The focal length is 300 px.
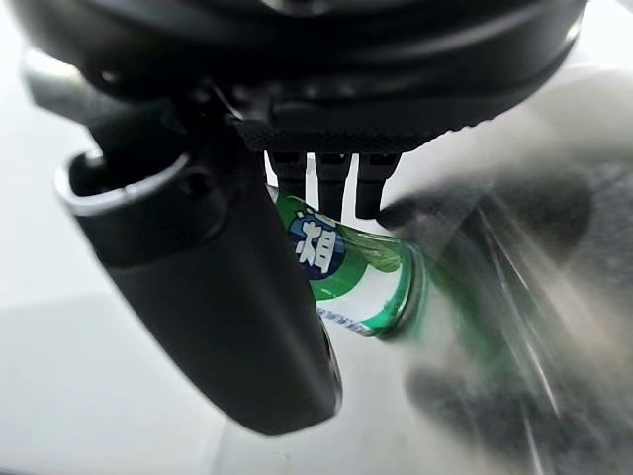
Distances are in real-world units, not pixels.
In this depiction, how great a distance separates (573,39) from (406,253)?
0.332 feet

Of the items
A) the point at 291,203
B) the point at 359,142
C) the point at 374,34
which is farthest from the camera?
the point at 291,203

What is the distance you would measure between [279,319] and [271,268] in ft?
0.047

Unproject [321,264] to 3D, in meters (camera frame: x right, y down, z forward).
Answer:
(0.003, 0.007, 0.127)

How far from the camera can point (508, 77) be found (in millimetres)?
60

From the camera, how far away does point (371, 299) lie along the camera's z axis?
14.3 centimetres

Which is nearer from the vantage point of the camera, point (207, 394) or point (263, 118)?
point (263, 118)

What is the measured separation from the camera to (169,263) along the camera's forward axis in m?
0.064

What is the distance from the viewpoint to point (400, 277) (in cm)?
14.0

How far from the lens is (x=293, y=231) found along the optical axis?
0.123 m

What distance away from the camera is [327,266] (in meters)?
0.128

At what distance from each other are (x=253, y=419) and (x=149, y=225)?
0.070m

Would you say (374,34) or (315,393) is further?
(315,393)

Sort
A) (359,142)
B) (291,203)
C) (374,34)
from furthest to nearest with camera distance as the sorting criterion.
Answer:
(291,203) > (359,142) > (374,34)

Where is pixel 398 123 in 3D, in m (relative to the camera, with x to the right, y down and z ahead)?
(0.018, -0.027, 0.065)

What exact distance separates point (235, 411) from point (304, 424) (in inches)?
0.94

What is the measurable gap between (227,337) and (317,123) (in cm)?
5.7

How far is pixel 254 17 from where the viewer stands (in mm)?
49

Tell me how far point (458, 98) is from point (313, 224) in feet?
0.252

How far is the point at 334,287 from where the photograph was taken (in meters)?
0.132

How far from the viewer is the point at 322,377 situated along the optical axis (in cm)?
9.8

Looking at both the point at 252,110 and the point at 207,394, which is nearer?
the point at 252,110

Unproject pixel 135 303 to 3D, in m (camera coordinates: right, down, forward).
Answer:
(-0.042, 0.013, 0.069)
